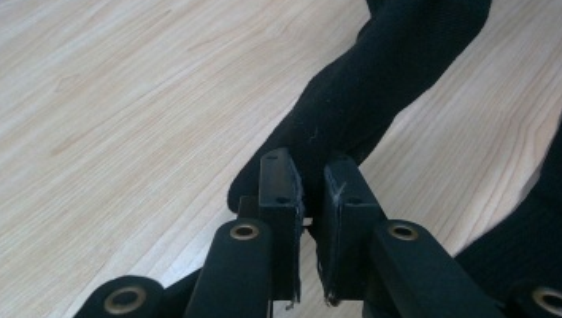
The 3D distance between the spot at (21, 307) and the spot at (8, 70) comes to 20.9 cm.
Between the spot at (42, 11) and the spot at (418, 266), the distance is 39.8 cm.
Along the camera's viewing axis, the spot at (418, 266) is 6.2 cm out.
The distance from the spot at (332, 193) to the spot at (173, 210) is 12.3 cm.
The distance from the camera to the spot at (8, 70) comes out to 27.6 cm.
